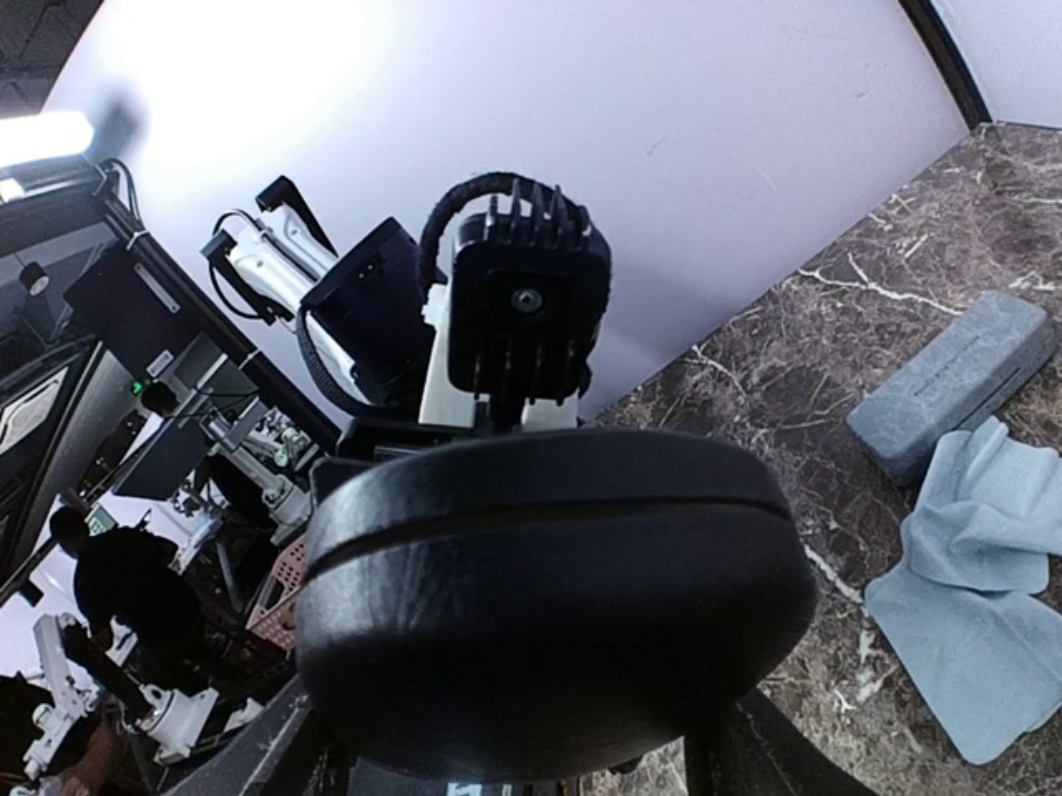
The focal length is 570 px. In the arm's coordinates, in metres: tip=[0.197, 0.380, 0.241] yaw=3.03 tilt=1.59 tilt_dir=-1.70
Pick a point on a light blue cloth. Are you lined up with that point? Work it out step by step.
Light blue cloth: pixel (979, 645)
Going straight down, the gripper lands: below the picture
Gap right in the picture ≈ 0.109 m
Gap up in the picture ≈ 0.071 m
Picture right, in the arm's axes = (cos(yaw), sin(yaw)) = (cos(3.03), sin(3.03)) = (-0.994, 0.111)
Picture up, in the arm's axes = (-sin(yaw), cos(yaw)) = (-0.111, -0.994)
Move = gap right · picture right + gap up · picture up = 0.109 · (-0.994, 0.111) + 0.071 · (-0.111, -0.994) = (-0.116, -0.058) m
New position = tip + move = (0.197, 0.380) + (-0.116, -0.058) = (0.081, 0.322) m
Distance to move = √((-0.116)² + (-0.058)²) = 0.130 m
Lined up (within 0.02 m)? 0.130 ≥ 0.02, so no
